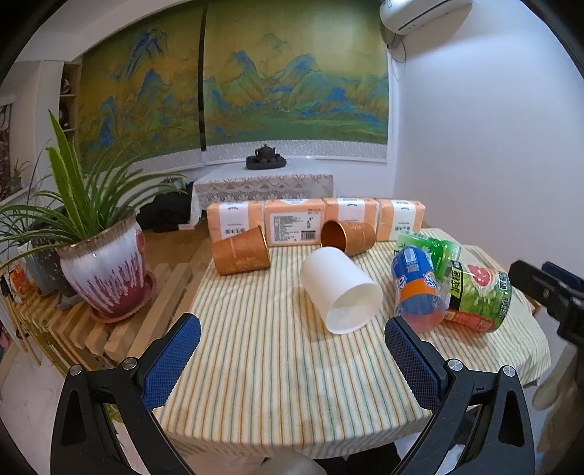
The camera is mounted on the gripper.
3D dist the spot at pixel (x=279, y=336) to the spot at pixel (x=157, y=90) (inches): 79.9
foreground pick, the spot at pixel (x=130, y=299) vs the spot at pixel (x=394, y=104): spot at pixel (x=130, y=299)
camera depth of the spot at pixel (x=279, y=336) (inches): 9.8
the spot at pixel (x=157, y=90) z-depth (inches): 48.6
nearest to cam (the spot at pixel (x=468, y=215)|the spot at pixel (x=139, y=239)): spot at pixel (x=139, y=239)
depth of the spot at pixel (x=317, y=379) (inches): 7.8
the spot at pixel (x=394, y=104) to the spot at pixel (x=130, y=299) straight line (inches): 79.5
